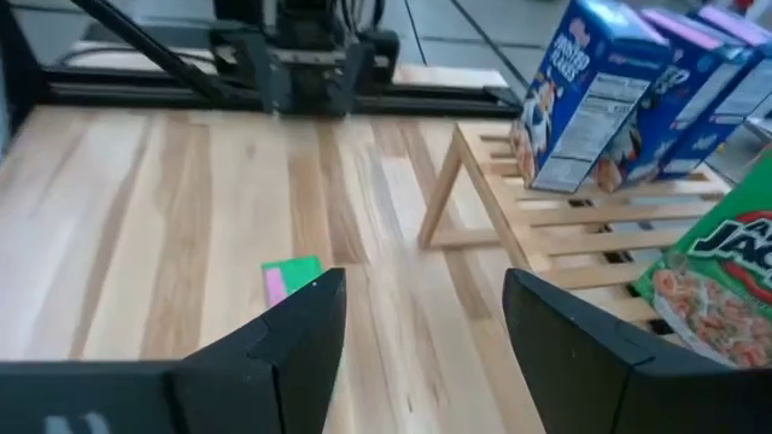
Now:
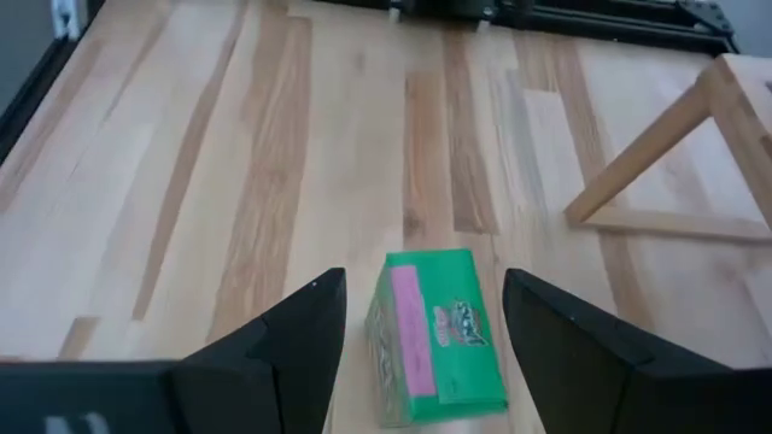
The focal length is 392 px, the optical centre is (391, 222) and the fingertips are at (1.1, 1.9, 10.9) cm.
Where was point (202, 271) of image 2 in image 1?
[128, 324]
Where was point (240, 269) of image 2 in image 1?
[161, 317]
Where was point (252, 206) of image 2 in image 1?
[169, 269]
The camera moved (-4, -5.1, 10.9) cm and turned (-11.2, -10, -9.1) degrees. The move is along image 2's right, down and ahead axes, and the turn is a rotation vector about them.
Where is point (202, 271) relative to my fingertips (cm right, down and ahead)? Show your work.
Same point in image 1: (128, 324)
Lens distortion: small
Corrected for the turn = (128, 324) rotated by (11.2, 10, 9.1) degrees = (216, 207)
Disparity in y = 207 − 271 = -64 px
Pixels from centre = 207 − 222 = -15 px
Depth = (focal length × move down − pixels from centre × move ahead) ÷ disparity = (392 × (-5.1) − (-15) × 10.9) ÷ (-64) = (-1999.2 − (-163.5)) ÷ (-64) = -1835.7 ÷ (-64) = 28.7 cm
Right of the camera ≈ -14.0 cm
Down from the camera ≈ 3.7 cm
Offset = (right, down, depth) − fingertips = (-14.0, 3.7, 28.7) − (1.1, 1.9, 10.9) = (-15.1, 1.8, 17.8) cm
Would closing now pinch that exact spot? no
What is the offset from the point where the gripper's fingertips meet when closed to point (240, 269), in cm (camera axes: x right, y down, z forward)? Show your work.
Same point in image 1: (161, 317)
Lens distortion: small
Corrected for the turn = (161, 317) rotated by (11.2, 10, 9.1) degrees = (243, 206)
Disparity in y = 206 − 269 = -63 px
Pixels from centre = 206 − 222 = -16 px
Depth = (focal length × move down − pixels from centre × move ahead) ÷ disparity = (392 × (-5.1) − (-16) × 10.9) ÷ (-63) = (-1999.2 − (-174.4)) ÷ (-63) = -1824.8 ÷ (-63) = 29.0 cm
Right of the camera = (x − centre x) × depth ÷ focal length = (240 − 391) × 29.0 ÷ 392 = -11.2 cm
Down from the camera = (y − centre y) × depth ÷ focal length = (269 − 222) × 29.0 ÷ 392 = 3.5 cm
Offset = (right, down, depth) − fingertips = (-11.2, 3.5, 29.0) − (1.1, 1.9, 10.9) = (-12.3, 1.6, 18.1) cm
Would closing now pinch that exact spot? no
